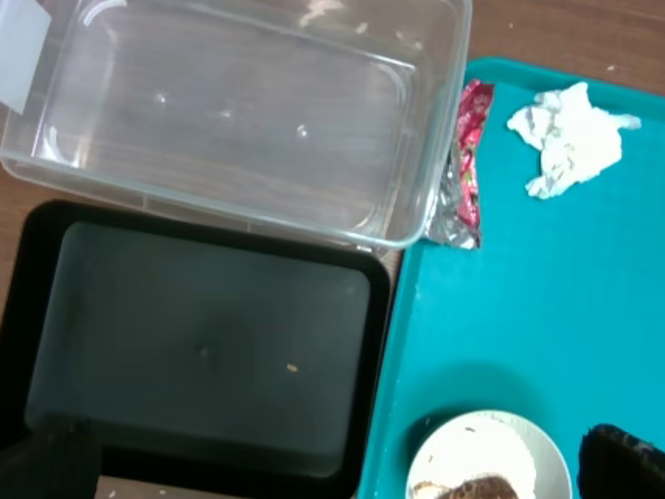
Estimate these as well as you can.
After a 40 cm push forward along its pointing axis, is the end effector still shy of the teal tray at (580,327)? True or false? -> false
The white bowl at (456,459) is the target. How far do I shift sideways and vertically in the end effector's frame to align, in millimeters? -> right by 89 and down by 234
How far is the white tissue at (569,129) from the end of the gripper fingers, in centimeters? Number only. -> 38.6
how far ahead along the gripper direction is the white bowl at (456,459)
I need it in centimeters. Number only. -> 21.4
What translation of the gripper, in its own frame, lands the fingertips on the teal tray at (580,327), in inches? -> right by 7.8, down by 6.2 and forward by 11.2
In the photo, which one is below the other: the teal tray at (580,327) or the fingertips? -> the fingertips
